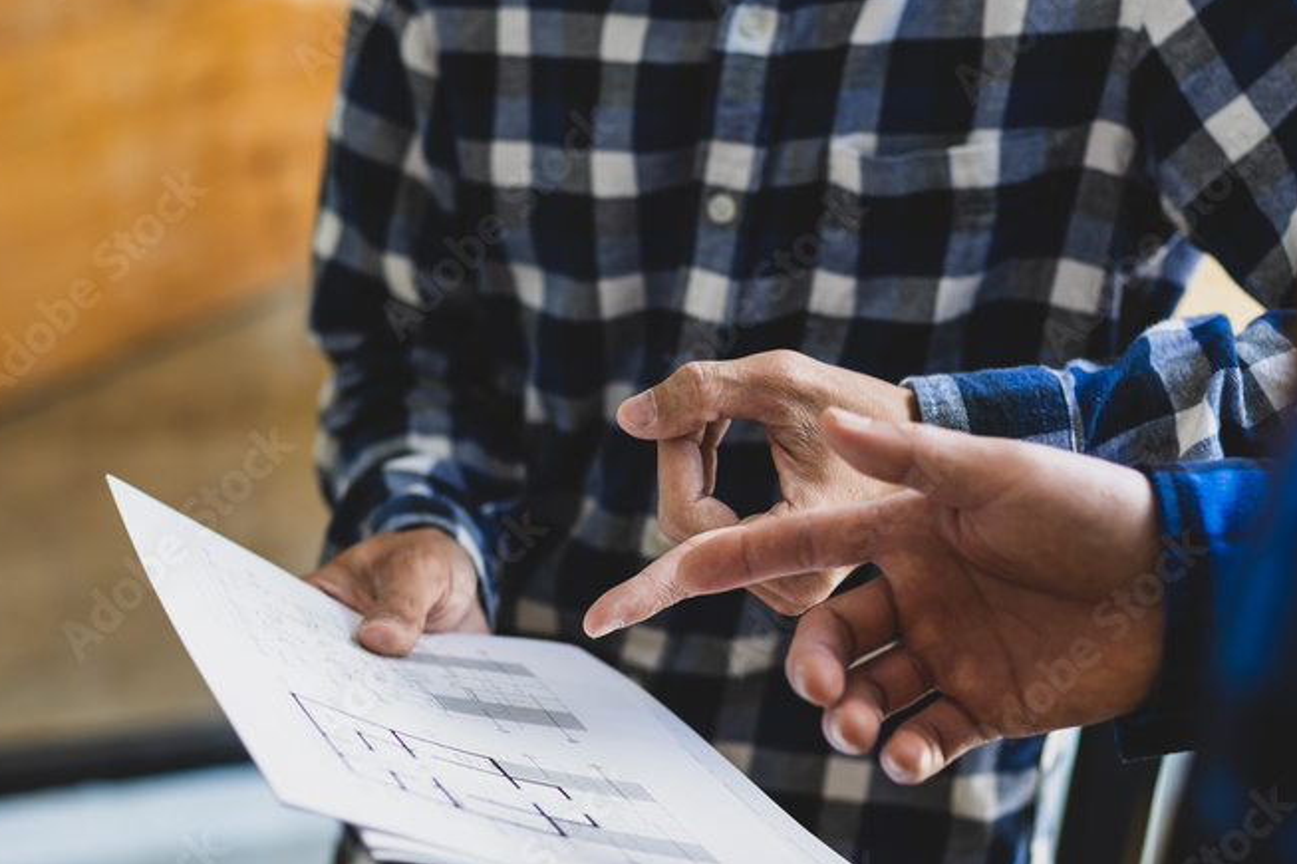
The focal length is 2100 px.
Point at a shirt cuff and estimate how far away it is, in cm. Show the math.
Location: (1190, 590)
Endpoints: (1154, 753), (1218, 463)
Size in pixels = √((1218 - 1154)² + (753 - 463)²) = 297 px
True size ≈ 9.9 cm
Depth = focal length · true size / size in pixels = 2100 · 9.9 / 297 = 70.0 cm
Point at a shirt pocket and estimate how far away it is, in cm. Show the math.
Location: (910, 227)
Endpoints: (855, 312), (966, 144)
Size in pixels = √((966 - 855)² + (312 - 144)²) = 201 px
True size ≈ 8.6 cm
Depth = focal length · true size / size in pixels = 2100 · 8.6 / 201 = 89.9 cm
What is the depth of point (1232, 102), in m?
0.81
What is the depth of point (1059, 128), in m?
0.87
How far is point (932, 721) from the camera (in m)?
0.74
